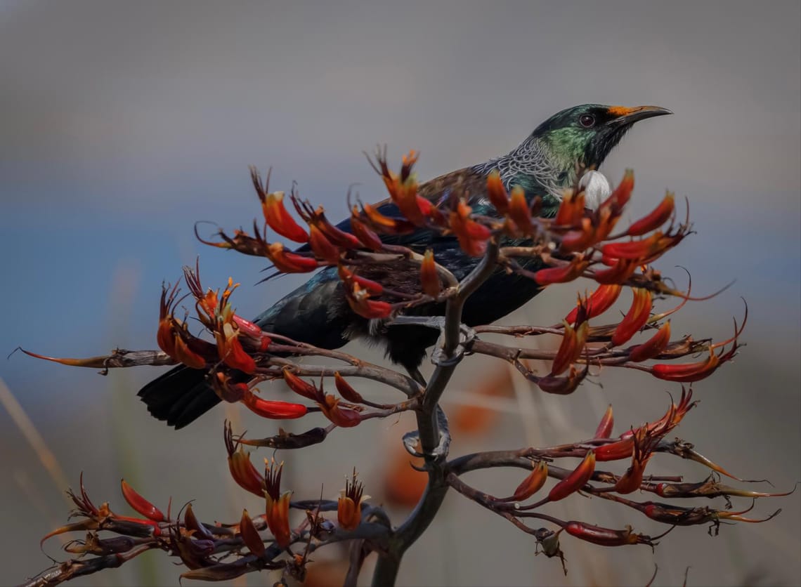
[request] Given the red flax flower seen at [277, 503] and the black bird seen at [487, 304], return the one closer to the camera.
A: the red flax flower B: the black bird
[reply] A: the red flax flower
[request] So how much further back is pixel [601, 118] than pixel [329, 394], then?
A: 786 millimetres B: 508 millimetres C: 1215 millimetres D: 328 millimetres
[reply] D: 328 millimetres
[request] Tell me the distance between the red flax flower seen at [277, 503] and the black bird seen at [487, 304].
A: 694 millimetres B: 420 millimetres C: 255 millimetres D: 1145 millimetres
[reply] C: 255 millimetres
